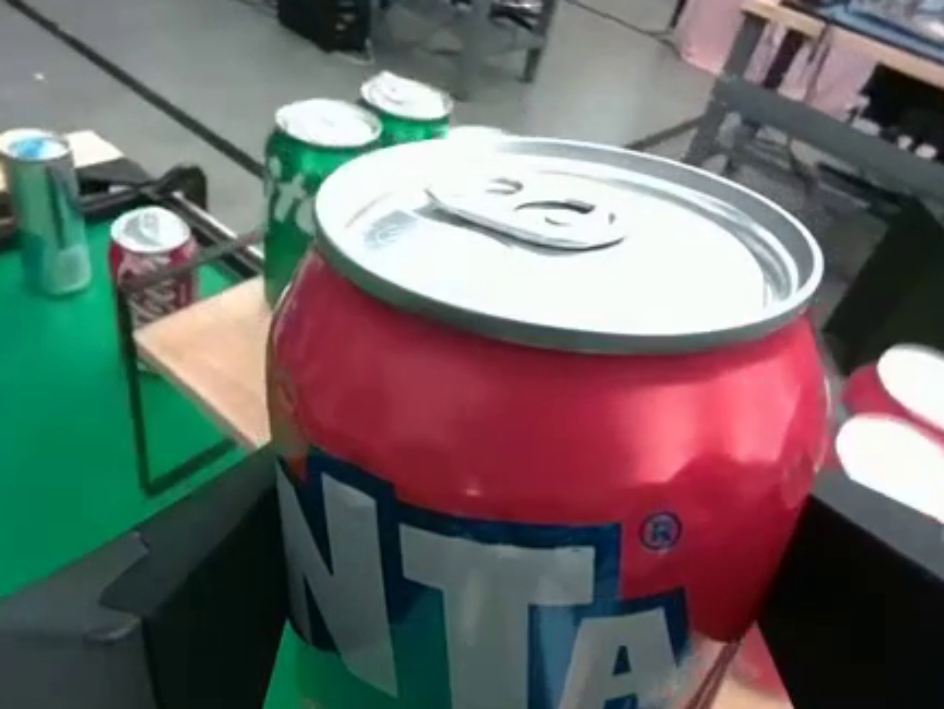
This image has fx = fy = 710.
Along the approach direction, how far must the gripper still advance to reach the green Sprite can near [410, 105]?
34.6 centimetres.

In this camera frame, is the green Sprite can near [410, 105] above or below where the gripper is pointing, i.e. should it move up or down?
Up.

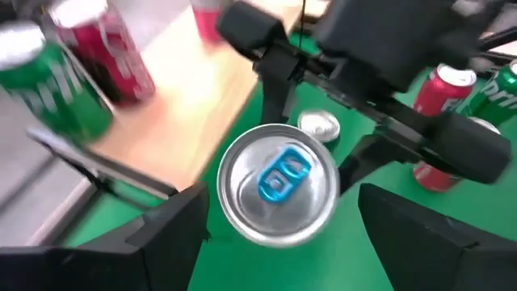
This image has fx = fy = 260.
Along the approach direction, how far must the gripper still advance to reach the red can near [90, 25]?
18.3 centimetres.

In this camera frame, is the green sprite can near [44, 81] above or below where the gripper is pointing, i.e. should it move up or down?
Up.

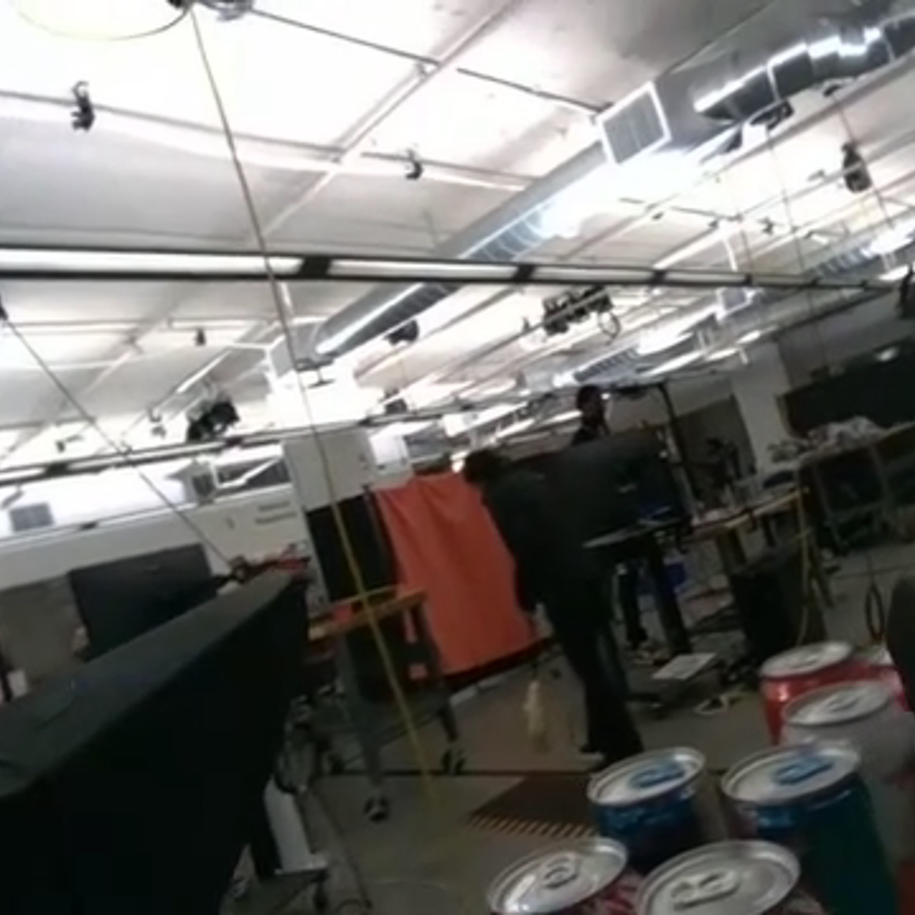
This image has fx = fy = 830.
Along the approach direction, how far must the gripper still advance to reach the glossy metal can near [657, 804]?
16.4 centimetres.

In this camera frame, is the glossy metal can near [657, 804] above or below where the gripper is pointing, i.e. should it move up or down?
Down.

